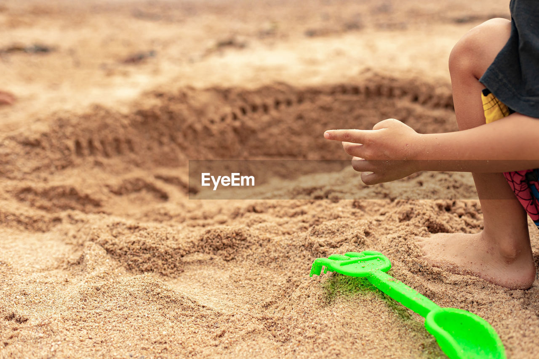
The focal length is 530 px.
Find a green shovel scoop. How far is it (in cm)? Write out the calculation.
Location: (436, 318)
Edge pixels: (330, 255), (504, 357)
Size in pixels = sqrt((504 - 330)^2 + (357 - 255)^2) = 202 px
Physical size: about 24.0 cm
Depth = focal length * physical size / size in pixels = 530 * 24.0 / 202 = 63.0 cm
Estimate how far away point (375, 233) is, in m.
0.85
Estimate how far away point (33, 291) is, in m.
0.77
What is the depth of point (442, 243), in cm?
80.1
